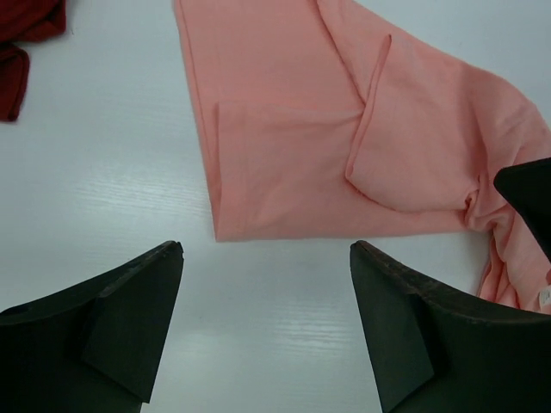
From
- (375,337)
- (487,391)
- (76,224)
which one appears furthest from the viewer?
(76,224)

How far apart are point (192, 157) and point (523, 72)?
39.3 centimetres

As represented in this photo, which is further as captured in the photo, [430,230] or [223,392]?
[430,230]

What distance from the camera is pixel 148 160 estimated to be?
325 millimetres

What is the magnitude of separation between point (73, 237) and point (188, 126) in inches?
5.95

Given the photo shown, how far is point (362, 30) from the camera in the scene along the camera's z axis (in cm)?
36.1

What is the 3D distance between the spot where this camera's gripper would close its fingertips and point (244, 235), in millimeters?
184

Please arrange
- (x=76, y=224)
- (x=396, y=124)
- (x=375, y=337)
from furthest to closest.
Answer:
(x=396, y=124), (x=76, y=224), (x=375, y=337)

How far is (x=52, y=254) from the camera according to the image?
0.308 m

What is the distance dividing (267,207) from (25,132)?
23.6 cm

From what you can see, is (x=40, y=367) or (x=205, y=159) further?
(x=205, y=159)

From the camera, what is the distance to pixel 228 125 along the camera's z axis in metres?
0.335

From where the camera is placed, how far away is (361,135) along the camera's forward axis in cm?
35.4

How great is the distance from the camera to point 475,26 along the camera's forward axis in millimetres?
385

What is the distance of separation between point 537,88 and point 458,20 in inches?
4.89

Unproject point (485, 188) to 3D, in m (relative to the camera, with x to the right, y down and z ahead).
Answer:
(0.218, -0.024, 0.349)

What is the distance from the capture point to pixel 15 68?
0.305 m

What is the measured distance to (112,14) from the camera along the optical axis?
0.326 meters

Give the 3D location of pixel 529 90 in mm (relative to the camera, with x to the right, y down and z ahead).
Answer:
(296, -142, 391)

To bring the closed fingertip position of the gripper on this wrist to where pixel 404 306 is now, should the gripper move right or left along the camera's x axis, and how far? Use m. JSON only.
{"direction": "right", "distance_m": 0.040}

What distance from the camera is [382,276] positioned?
4.28 inches

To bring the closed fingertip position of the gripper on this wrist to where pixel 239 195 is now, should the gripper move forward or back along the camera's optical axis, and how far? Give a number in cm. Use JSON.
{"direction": "forward", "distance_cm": 18.2}

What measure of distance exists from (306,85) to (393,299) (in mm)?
295

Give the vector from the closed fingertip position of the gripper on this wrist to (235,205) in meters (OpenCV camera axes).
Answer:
(-0.036, -0.022, 0.180)

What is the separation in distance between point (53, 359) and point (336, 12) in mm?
392

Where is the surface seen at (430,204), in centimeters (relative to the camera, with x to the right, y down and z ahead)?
(16.4, -0.8, 36.2)

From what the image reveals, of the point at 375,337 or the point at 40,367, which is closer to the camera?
the point at 40,367
